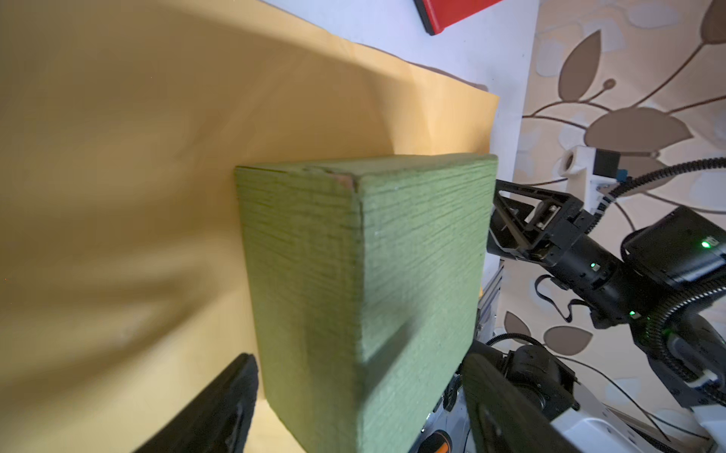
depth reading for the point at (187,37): 9.0 centimeters
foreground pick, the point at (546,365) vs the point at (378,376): the point at (378,376)
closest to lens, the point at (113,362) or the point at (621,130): the point at (113,362)
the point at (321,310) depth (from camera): 9.1 centimeters
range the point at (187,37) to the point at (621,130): 67.9 centimeters
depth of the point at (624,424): 31.6 centimeters
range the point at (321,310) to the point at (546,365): 40.5 centimeters
